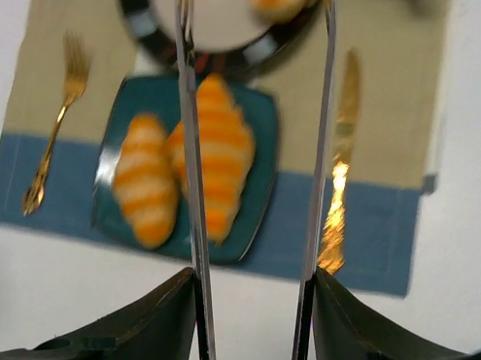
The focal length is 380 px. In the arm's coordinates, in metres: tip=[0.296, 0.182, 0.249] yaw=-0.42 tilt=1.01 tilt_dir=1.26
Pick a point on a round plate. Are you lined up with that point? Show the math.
Round plate: pixel (227, 54)
Going straight down, the gripper lands at: (304, 276)
Offset right in the image ≈ -0.077 m
Offset up in the image ≈ 0.227 m
Image right, in the arm's axes = (cos(yaw), sin(yaw)) = (cos(-0.42), sin(-0.42)) = (0.913, -0.408)
Image up, in the arm's axes = (-sin(yaw), cos(yaw)) = (0.408, 0.913)
Move = offset right × image right + offset up × image up = -0.077 × (0.913, -0.408) + 0.227 × (0.408, 0.913) = (0.022, 0.239) m
Goal = tip + move = (0.296, 0.182) + (0.022, 0.239) = (0.318, 0.421) m
Length of the move = √(0.022² + 0.239²) = 0.240 m
Lined up (within 0.02 m)? 0.240 ≥ 0.02, so no
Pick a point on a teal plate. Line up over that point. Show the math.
Teal plate: pixel (154, 95)
Going straight down, the gripper lands at: (304, 276)
Offset right in the image ≈ -0.153 m
Offset up in the image ≈ 0.187 m
Image right, in the arm's axes = (cos(yaw), sin(yaw)) = (cos(-0.42), sin(-0.42)) = (0.913, -0.408)
Image up, in the arm's axes = (-sin(yaw), cos(yaw)) = (0.408, 0.913)
Move = offset right × image right + offset up × image up = -0.153 × (0.913, -0.408) + 0.187 × (0.408, 0.913) = (-0.063, 0.233) m
Goal = tip + move = (0.296, 0.182) + (-0.063, 0.233) = (0.233, 0.415) m
Length of the move = √((-0.063)² + 0.233²) = 0.241 m
Already lined up (within 0.02 m)? 0.241 ≥ 0.02, so no
